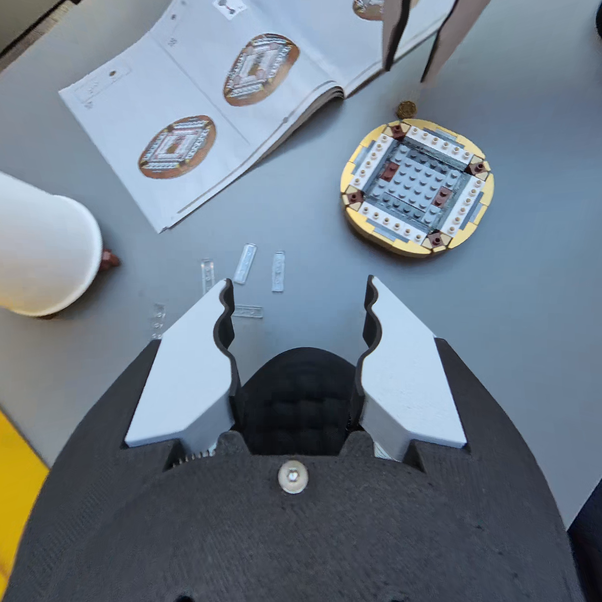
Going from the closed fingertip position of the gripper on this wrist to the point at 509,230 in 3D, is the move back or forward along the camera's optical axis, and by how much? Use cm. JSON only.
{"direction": "forward", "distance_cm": 3.4}

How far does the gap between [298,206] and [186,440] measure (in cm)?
17.8

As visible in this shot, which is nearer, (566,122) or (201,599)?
(201,599)

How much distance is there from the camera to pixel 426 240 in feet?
0.561

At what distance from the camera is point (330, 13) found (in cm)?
22.8

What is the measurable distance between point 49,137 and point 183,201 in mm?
145

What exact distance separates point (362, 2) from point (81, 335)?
1.225ft

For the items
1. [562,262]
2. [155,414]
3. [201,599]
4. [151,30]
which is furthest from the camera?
[151,30]

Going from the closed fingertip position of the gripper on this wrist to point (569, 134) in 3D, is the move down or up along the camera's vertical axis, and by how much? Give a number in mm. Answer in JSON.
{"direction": "up", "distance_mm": 114}

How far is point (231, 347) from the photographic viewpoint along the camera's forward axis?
18.4 centimetres

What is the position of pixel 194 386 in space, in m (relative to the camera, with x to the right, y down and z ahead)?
(-0.031, 0.025, 0.073)

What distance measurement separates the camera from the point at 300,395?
158 mm

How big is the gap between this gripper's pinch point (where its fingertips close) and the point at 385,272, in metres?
0.072

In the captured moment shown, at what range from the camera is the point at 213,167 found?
210 mm

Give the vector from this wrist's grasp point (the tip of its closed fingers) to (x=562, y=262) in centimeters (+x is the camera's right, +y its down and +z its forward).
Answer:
(18.7, -1.3, 2.7)

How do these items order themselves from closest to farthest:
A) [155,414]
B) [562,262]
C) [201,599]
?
[201,599]
[155,414]
[562,262]

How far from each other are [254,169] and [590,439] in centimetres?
29.9

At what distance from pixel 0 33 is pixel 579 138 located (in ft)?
1.753

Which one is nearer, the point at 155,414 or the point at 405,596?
the point at 405,596

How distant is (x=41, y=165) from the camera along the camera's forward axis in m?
0.221

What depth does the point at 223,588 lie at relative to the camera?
0.038 metres

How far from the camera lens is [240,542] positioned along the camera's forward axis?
4.2 cm

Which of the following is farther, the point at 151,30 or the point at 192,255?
the point at 151,30

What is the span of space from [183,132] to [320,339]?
0.211 metres

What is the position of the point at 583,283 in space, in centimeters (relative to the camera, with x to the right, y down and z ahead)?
(19.7, -1.2, 17.7)

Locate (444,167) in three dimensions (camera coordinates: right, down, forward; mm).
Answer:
(102, -95, 179)

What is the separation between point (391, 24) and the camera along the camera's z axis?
16.4cm
